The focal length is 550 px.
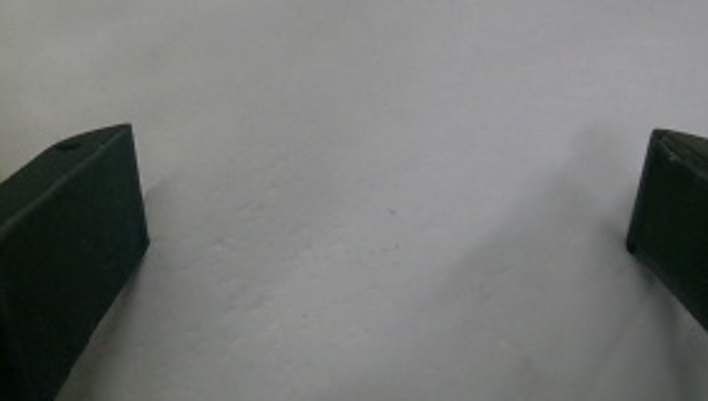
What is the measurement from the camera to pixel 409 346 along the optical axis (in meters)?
0.092

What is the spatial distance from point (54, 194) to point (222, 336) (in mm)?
37

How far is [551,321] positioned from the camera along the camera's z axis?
9.4 centimetres

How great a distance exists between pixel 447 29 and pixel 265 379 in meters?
0.079

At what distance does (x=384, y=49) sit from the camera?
0.375 ft

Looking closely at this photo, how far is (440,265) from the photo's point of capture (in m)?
0.097

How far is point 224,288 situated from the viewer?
0.094 m

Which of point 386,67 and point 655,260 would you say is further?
point 386,67

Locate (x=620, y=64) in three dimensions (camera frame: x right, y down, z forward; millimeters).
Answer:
(57, -29, 115)

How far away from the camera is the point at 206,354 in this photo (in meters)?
0.090

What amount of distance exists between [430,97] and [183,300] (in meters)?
0.060

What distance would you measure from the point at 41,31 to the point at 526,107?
0.102 m

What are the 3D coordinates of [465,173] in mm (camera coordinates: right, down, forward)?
(21, -5, 104)

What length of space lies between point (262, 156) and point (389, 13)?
0.043m

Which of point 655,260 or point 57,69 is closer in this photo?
point 655,260

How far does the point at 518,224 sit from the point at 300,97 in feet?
0.159

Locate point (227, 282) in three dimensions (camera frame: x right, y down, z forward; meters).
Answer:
(-0.022, 0.014, 0.094)

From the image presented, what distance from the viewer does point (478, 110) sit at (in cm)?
11.0

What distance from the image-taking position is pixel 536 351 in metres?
0.092

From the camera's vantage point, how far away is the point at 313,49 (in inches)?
4.48
